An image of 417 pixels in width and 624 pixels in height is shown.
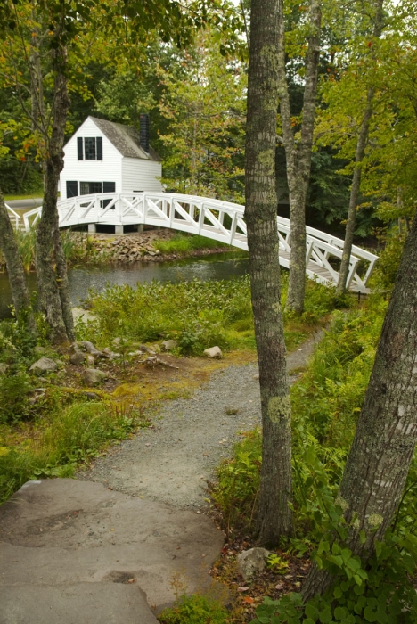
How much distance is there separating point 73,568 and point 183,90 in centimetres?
2198

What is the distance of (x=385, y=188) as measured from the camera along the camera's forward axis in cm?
984

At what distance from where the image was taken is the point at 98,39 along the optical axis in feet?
22.9

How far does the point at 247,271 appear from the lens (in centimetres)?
1847

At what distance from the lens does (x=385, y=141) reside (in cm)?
914

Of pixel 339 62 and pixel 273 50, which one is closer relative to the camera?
pixel 273 50

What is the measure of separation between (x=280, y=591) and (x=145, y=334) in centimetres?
579

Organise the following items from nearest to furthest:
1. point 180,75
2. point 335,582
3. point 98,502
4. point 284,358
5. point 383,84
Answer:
point 335,582 → point 284,358 → point 98,502 → point 383,84 → point 180,75

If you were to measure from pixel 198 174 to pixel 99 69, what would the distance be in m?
12.1

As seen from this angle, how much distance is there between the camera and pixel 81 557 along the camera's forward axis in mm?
2908

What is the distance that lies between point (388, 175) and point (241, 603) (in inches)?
314

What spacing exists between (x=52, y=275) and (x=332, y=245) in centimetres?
834

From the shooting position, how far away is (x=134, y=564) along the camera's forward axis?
9.43 feet

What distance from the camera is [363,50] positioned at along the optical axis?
8.30m

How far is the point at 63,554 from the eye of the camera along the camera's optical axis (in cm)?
295

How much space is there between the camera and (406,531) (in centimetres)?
229

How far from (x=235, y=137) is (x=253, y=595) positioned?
2287 cm

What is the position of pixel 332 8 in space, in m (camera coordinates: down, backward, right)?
(-5.29, -8.73, 2.17)

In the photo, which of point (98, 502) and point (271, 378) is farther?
point (98, 502)

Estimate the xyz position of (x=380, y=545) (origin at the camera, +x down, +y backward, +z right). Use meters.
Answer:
(0.95, -2.05, 0.70)

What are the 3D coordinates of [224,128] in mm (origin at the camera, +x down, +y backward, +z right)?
(-8382, -22938, 755)

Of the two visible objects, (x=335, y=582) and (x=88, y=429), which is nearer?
(x=335, y=582)

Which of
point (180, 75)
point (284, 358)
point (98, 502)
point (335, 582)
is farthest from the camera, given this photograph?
point (180, 75)
